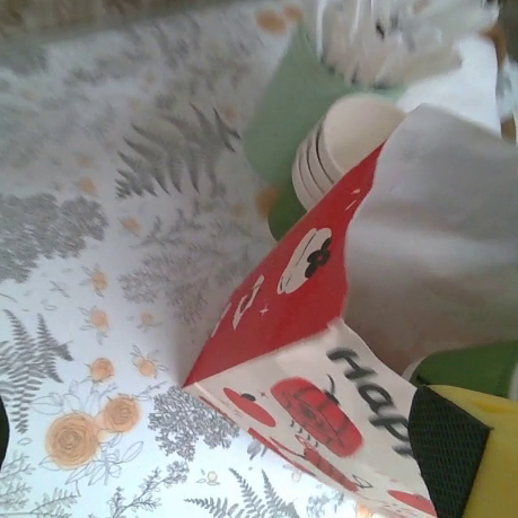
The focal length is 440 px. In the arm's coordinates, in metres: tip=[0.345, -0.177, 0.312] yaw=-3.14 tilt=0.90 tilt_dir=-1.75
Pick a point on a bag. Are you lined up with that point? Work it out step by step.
Bag: pixel (437, 221)
Going straight down, the gripper lands at: (129, 437)
Error right in the picture: about 0.146 m
Error up in the picture: about 0.101 m
Picture right, in the arm's axes = (cos(yaw), sin(yaw)) = (cos(-3.14), sin(-3.14)) = (-1.000, -0.002)
Picture up, in the arm's axes = (-sin(yaw), cos(yaw)) = (0.002, -1.000)
Move = error right * picture right + error up * picture up = 0.146 * (-1.000, -0.002) + 0.101 * (0.002, -1.000) = (-0.146, -0.101) m
Target = tip + move = (0.345, -0.177) + (-0.146, -0.101) = (0.199, -0.278) m
Length of the move = sqrt((-0.146)^2 + (-0.101)^2) = 0.178 m
Lined up (within 0.02 m)? 0.178 >= 0.02, so no
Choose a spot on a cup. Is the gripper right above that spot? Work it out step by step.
Cup: pixel (515, 370)
Going straight down, the gripper lands at: (129, 437)
Error right in the picture: about 0.159 m
Error up in the picture: about 0.022 m
Picture right, in the arm's axes = (cos(yaw), sin(yaw)) = (cos(-3.14), sin(-3.14)) = (-1.000, -0.002)
Picture up, in the arm's axes = (-sin(yaw), cos(yaw)) = (0.002, -1.000)
Move = error right * picture right + error up * picture up = 0.159 * (-1.000, -0.002) + 0.022 * (0.002, -1.000) = (-0.159, -0.022) m
Target = tip + move = (0.345, -0.177) + (-0.159, -0.022) = (0.186, -0.199) m
Length of the move = sqrt((-0.159)^2 + (-0.022)^2) = 0.161 m
Lined up (within 0.02 m)? 0.161 >= 0.02, so no
